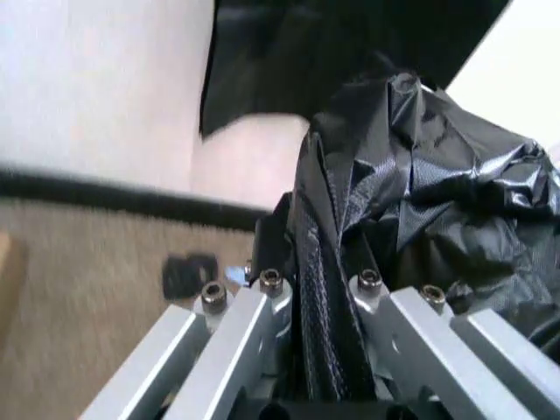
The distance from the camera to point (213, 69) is 27 cm.
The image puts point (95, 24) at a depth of 29 cm.
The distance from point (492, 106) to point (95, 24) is 56 cm.
